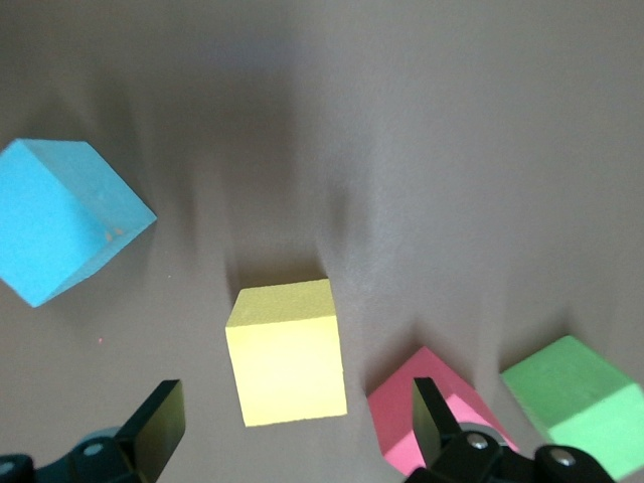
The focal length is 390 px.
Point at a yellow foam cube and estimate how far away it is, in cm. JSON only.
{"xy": [283, 336], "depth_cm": 20.6}
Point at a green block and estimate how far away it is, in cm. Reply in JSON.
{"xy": [580, 401], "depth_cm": 23.8}
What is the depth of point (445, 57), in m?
0.233
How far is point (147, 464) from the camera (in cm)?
11.7
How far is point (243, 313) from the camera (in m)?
0.216
